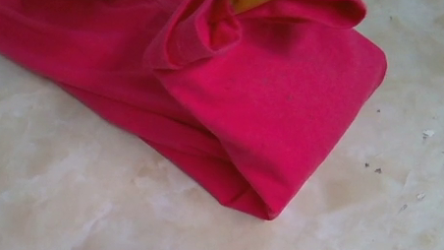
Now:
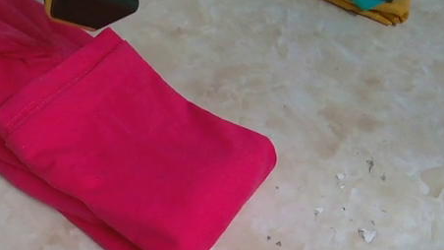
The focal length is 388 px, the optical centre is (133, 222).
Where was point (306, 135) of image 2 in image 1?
[417, 49]
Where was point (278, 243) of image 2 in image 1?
[378, 170]
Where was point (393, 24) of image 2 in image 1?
out of view
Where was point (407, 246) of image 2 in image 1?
out of view
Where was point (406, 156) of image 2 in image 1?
out of view
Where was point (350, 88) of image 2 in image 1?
out of view
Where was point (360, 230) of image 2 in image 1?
out of view
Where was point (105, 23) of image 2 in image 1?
moved
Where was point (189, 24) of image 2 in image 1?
out of view
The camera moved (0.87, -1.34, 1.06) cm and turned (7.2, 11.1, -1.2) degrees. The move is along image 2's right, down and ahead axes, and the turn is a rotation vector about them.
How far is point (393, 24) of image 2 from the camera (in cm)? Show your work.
In image 1: out of view, so can't triangulate
Depth ~ 47.5 cm
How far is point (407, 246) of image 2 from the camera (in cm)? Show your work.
In image 1: out of view, so can't triangulate
Depth ~ 31.1 cm
